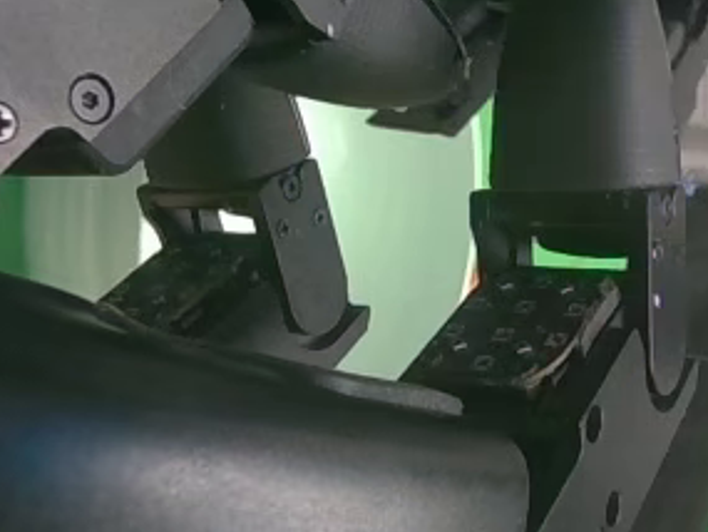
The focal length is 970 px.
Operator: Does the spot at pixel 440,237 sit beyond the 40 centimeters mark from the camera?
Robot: Yes.
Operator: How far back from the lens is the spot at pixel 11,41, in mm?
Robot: Around 100 millimeters.
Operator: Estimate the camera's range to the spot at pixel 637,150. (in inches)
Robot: Around 5.5 inches.
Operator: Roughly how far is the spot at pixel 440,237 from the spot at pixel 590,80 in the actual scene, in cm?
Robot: Around 45.6 centimeters.
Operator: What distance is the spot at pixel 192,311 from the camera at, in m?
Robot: Around 0.182 meters.
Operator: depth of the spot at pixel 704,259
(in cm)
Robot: Around 125.8 centimeters.
